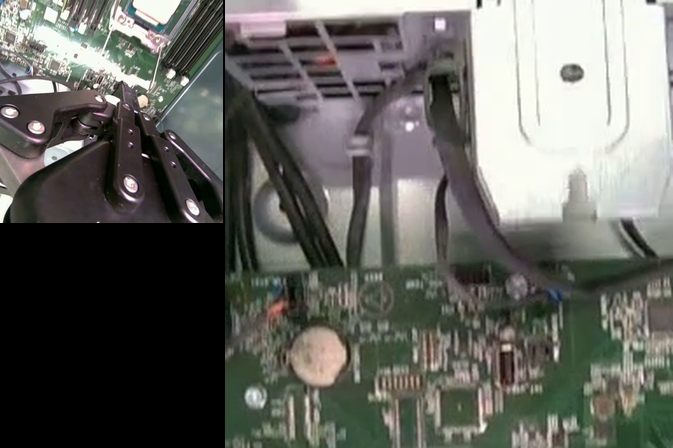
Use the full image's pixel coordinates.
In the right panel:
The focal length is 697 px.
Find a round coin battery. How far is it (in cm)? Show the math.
Pixel: (318, 355)
Opposite edges: (296, 377), (342, 331)
Size in pixels = sqrt((342 - 296)^2 + (377 - 331)^2) = 65 px
Real size ≈ 2.3 cm
Depth = focal length * real size / size in pixels = 697 * 2.3 / 65 = 24.7 cm
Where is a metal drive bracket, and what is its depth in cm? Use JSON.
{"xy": [572, 72], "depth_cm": 17.1}
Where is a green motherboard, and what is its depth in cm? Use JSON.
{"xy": [469, 407], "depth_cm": 24.9}
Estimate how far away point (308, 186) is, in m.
0.263
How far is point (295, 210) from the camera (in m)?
0.261
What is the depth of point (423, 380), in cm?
25.0
